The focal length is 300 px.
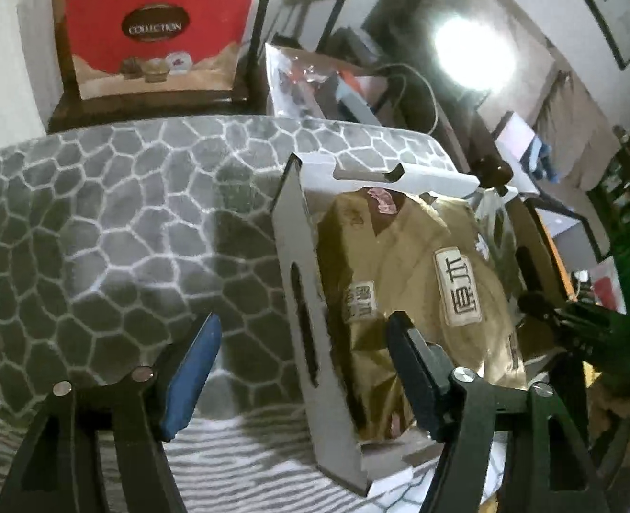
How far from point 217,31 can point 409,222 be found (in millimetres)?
481

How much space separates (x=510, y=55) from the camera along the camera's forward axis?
63.0cm

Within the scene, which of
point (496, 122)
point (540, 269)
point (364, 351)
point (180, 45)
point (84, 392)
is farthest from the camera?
point (496, 122)

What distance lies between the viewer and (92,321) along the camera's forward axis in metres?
0.138

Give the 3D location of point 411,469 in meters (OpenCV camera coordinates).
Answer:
(0.045, 0.098, 0.105)

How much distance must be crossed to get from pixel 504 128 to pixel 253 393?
100.1 cm

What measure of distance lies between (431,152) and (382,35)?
2.406 ft

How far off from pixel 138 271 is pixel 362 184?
156 mm

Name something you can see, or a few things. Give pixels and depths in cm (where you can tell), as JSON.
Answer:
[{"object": "white cardboard box", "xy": [305, 314], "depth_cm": 15.2}, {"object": "bright lamp", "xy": [472, 50]}, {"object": "grey cobble-pattern blanket", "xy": [90, 242], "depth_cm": 15.3}, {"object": "gold foil packet", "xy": [410, 276], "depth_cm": 13.7}]

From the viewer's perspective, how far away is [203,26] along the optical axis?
0.356m

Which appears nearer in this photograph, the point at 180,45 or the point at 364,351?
the point at 364,351

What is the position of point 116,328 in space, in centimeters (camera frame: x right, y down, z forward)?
(-11.7, 4.5, 14.2)

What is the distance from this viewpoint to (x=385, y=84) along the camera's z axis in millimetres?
653

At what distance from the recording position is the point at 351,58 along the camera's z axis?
77.2 centimetres

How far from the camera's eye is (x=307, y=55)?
0.567 m

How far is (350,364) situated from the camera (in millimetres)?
123

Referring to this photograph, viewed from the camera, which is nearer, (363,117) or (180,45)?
(180,45)

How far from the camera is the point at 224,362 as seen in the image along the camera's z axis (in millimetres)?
159
